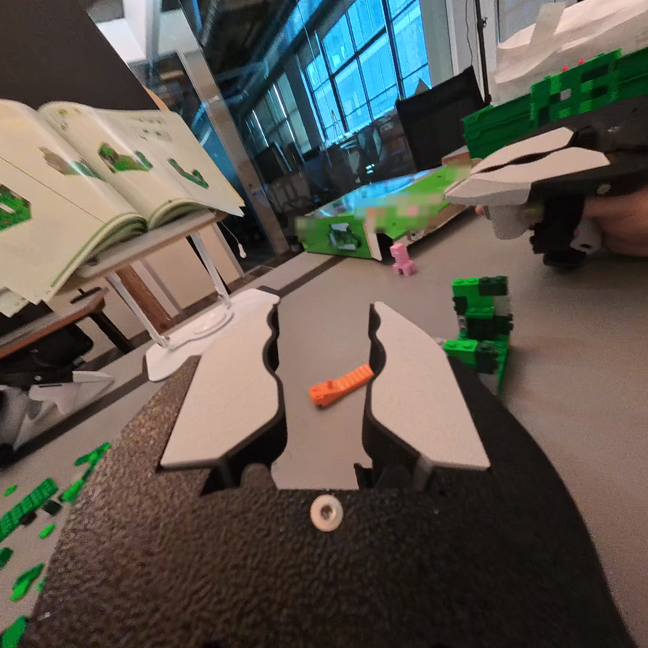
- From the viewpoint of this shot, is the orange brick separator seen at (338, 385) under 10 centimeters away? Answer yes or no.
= no
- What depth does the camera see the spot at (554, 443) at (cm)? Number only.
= 14.1
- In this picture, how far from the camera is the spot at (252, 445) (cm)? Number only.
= 6.6
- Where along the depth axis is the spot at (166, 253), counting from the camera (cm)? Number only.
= 335.4
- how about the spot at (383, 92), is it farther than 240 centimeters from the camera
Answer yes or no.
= yes
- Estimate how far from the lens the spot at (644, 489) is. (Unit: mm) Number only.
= 115
